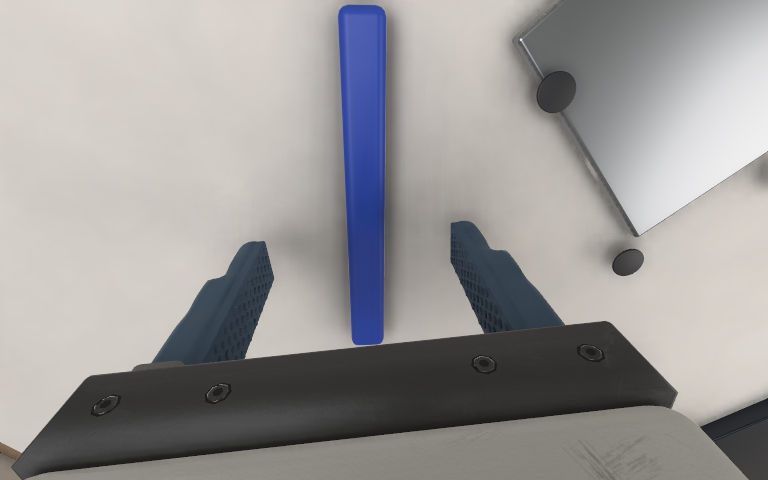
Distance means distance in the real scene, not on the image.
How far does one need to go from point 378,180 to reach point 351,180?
0.012 m

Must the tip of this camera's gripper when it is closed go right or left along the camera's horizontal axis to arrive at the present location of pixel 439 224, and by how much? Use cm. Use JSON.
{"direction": "right", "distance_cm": 3.9}

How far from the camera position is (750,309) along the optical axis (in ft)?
0.736

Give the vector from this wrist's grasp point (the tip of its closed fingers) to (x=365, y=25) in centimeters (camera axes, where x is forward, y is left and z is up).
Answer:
(-3.3, -0.4, 8.2)

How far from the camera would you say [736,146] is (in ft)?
0.549

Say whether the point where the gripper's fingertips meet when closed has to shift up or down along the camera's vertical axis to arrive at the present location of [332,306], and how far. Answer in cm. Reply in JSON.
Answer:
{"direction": "down", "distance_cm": 3.2}

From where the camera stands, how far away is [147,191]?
0.167m

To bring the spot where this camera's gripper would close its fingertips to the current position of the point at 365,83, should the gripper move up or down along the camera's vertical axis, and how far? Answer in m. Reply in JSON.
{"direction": "up", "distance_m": 0.065}

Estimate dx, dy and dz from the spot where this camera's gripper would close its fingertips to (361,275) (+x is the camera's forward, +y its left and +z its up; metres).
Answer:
(0.015, 0.001, -0.013)

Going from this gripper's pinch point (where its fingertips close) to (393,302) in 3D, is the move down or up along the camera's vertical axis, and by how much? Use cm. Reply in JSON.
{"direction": "down", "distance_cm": 3.0}

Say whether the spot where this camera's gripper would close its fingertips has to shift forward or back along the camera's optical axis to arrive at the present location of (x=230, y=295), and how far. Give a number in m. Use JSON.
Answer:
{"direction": "back", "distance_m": 0.042}

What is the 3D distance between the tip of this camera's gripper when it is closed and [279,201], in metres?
0.047

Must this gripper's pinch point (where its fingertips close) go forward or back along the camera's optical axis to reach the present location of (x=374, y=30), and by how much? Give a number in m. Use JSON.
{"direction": "back", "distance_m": 0.032}

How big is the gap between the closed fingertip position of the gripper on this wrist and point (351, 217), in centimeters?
1.6

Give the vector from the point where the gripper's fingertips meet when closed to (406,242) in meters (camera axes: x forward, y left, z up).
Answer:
(0.024, -0.022, 0.004)

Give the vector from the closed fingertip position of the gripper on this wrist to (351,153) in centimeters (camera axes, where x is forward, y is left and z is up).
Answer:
(-1.2, 0.3, 4.1)

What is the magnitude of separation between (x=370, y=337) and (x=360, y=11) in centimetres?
15.0

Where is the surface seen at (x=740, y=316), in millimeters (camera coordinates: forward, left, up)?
(226, -222, -48)

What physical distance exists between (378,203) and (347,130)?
34mm

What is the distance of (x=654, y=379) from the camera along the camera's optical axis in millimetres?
63
